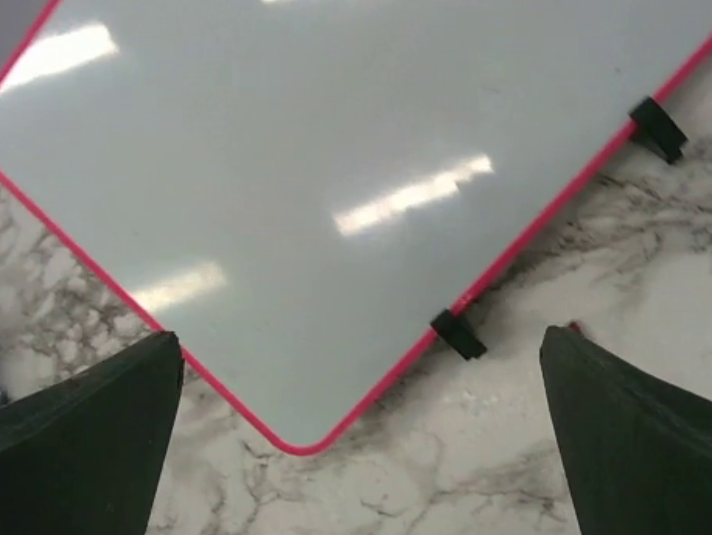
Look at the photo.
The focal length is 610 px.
Query: From where this photo was taken, how far away is pixel [594, 188]?
Result: About 34.4 centimetres.
Query: Guess how far pixel [594, 58] is from the lens.
Result: About 31.0 centimetres.
Query: Can you tell how far pixel [558, 115] is from the camera?
Result: About 31.7 centimetres.
Query: For this photo, is pixel [56, 290] or pixel [321, 367] closer to the camera?
Result: Pixel [321, 367].
Query: Depth estimate for pixel [664, 425], please.
Result: About 8.6 centimetres.
